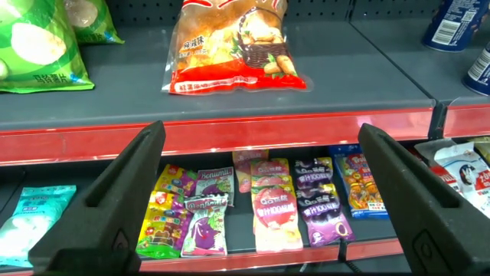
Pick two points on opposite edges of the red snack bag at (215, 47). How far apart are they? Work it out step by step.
True size: about 15.1 cm
Opposite edges: (171, 47), (286, 47)
Apparent size = 286 - 171 = 115 px
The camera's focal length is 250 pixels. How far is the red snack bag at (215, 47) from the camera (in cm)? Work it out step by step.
Distance = focal length * true size / apparent size = 250 * 15.1 / 115 = 32.8 cm
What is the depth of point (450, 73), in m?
0.374
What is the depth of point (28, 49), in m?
0.307
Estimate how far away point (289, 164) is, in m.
0.763
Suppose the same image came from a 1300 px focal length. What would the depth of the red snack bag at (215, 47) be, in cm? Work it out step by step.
Distance = focal length * true size / apparent size = 1300 * 15.1 / 115 = 170.7 cm
